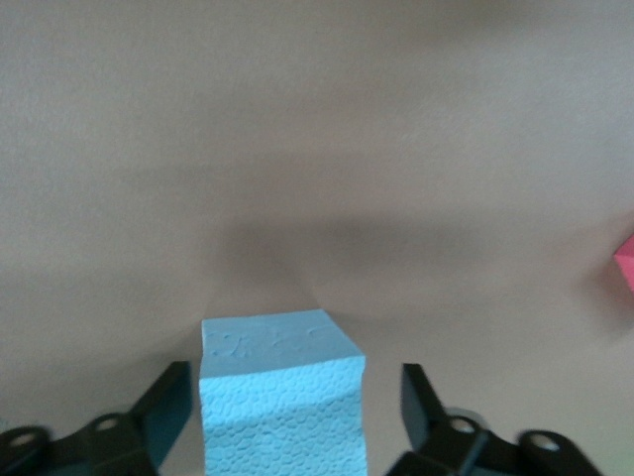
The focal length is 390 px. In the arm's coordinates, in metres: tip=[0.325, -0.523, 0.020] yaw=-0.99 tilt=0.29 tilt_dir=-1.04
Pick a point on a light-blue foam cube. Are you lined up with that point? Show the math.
Light-blue foam cube: pixel (283, 398)
Going straight down, the gripper lands at: (296, 387)
Error right in the picture ≈ -0.012 m
Error up in the picture ≈ 0.015 m, after correcting for the viewing angle (in raw pixels, the point is below the landing spot)
Picture right, in the arm's axes = (cos(yaw), sin(yaw)) = (cos(-0.99), sin(-0.99)) = (0.549, -0.836)
Picture up, in the arm's axes = (-sin(yaw), cos(yaw)) = (0.836, 0.549)
Move = error right * picture right + error up * picture up = -0.012 * (0.549, -0.836) + 0.015 * (0.836, 0.549) = (0.006, 0.018) m
Goal = tip + move = (0.325, -0.523) + (0.006, 0.018) = (0.331, -0.505) m
Distance to move = sqrt(0.006^2 + 0.018^2) = 0.019 m
Lined up (within 0.02 m)? 0.019 < 0.02, so yes
